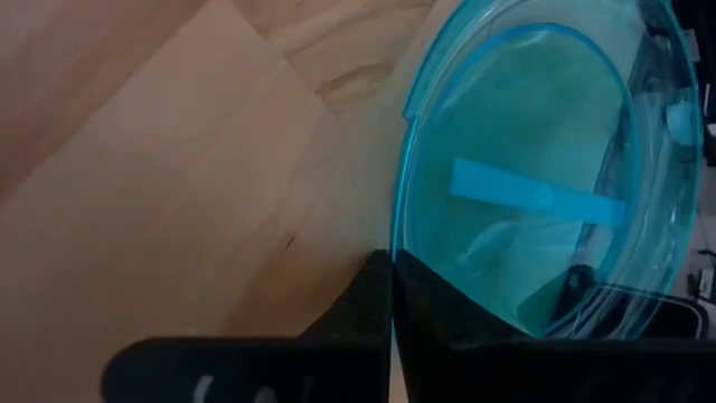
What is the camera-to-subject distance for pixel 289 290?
9.8cm

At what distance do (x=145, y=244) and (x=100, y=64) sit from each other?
0.121 ft

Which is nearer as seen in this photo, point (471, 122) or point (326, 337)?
point (326, 337)

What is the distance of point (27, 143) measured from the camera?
0.07 m

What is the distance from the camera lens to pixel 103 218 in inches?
2.83

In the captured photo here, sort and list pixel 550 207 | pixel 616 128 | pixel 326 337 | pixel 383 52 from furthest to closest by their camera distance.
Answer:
1. pixel 616 128
2. pixel 550 207
3. pixel 383 52
4. pixel 326 337

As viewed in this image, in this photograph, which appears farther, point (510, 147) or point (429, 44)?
point (510, 147)

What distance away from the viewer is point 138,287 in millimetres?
76

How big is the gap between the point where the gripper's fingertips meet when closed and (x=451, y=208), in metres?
0.04

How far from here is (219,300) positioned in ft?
0.28

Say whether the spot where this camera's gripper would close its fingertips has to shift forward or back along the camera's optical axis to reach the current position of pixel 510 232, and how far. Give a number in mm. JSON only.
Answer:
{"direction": "forward", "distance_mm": 42}

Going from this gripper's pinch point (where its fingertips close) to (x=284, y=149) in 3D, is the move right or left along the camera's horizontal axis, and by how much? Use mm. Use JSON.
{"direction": "left", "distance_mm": 30}

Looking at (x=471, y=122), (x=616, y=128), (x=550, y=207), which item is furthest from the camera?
(x=616, y=128)

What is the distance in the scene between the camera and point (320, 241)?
0.10m

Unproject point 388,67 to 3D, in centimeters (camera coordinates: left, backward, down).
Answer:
(-0.9, -11.5, -4.4)

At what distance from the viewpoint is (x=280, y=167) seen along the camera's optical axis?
0.10m

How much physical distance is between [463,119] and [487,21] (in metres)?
0.04

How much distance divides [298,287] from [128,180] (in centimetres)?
4.8

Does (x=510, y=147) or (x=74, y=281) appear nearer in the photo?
(x=74, y=281)

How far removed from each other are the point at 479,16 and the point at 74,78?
13.2 centimetres

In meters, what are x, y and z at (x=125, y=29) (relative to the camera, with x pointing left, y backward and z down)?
(0.047, -0.072, -0.036)

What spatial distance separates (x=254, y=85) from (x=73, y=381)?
7.3 cm

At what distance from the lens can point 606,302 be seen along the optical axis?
0.18 metres

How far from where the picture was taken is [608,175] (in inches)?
7.72

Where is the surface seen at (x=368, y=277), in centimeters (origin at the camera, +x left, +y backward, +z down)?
(-0.2, -8.4, 1.7)

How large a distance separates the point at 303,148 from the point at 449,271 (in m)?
0.07

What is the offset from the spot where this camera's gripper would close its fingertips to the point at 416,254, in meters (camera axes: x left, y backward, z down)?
(-0.009, -0.014, -0.002)
